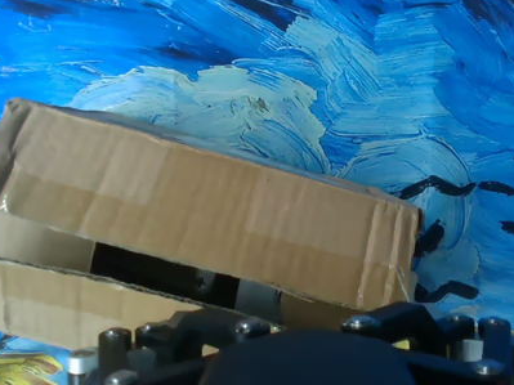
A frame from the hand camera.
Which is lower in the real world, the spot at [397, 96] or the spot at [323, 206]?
spot at [397, 96]
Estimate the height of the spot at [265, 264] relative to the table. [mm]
161
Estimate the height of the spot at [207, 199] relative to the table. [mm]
149
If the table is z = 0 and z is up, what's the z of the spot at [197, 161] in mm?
140
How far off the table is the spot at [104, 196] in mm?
155
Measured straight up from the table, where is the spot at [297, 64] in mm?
0
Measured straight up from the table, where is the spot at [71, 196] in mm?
157
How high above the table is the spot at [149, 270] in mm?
84
